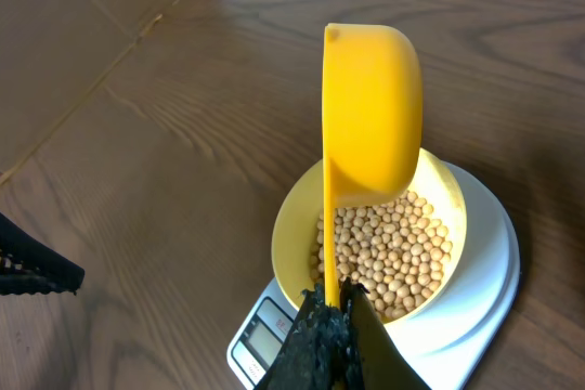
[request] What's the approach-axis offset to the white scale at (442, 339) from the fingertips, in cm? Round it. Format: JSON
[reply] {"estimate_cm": 8}
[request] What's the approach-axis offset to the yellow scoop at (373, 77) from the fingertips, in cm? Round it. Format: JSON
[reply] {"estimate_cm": 4}
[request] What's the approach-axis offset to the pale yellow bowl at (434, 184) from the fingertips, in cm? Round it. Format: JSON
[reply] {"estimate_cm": 12}
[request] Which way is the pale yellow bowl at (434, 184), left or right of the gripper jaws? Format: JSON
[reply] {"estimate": "right"}
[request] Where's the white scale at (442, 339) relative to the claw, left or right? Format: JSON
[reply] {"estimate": "right"}
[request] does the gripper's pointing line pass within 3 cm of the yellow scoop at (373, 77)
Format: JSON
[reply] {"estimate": false}
